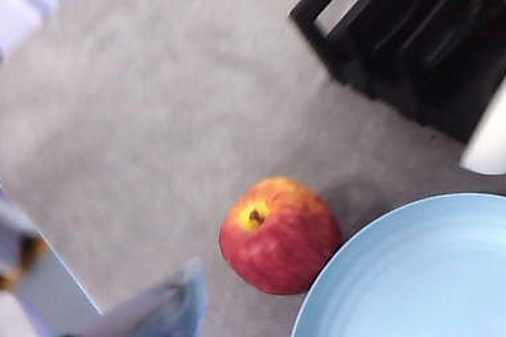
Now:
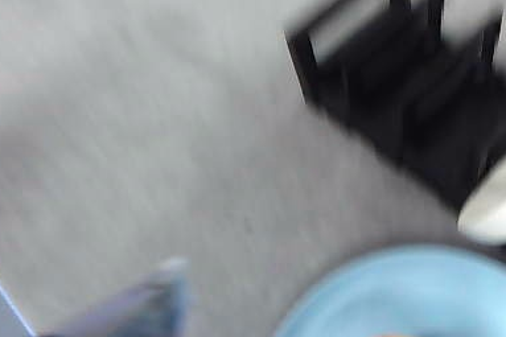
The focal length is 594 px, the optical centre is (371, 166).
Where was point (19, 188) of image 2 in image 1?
[92, 200]
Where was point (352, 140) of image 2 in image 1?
[375, 105]
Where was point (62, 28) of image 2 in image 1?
[118, 55]
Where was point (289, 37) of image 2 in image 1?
[294, 14]
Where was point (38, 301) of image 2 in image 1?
[114, 296]
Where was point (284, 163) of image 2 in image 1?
[314, 138]
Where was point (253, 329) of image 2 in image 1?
[295, 296]
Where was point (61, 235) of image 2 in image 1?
[128, 236]
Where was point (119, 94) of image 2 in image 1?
[168, 103]
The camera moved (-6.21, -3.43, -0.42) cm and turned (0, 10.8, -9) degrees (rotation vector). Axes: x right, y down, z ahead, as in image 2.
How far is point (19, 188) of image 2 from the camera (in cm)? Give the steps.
Match in image 1: (92, 200)
Lens distortion: small
With the camera's turn undone = (92, 200) rotated by (0, -10.8, 9) degrees = (-62, 145)
Disparity in x = -62 - 19 = -81 px
Pixels from centre = -62 - 371 = -433 px
Depth = (focal length * move right - pixels from centre * move ahead) / disparity = (594 * (-6.21) - (-433) * (-0.42)) / (-81) = (-3688.74 - 181.86) / (-81) = -3870.6 / (-81) = 47.8 cm
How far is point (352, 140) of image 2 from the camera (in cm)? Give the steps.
Match in image 1: (375, 105)
Lens distortion: small
With the camera's turn undone = (375, 105) rotated by (0, -10.8, 9) degrees = (272, 97)
Disparity in x = 272 - 352 = -80 px
Pixels from centre = 272 - 371 = -99 px
Depth = (focal length * move right - pixels from centre * move ahead) / disparity = (594 * (-6.21) - (-99) * (-0.42)) / (-80) = (-3688.74 - 41.58) / (-80) = -3730.32 / (-80) = 46.6 cm
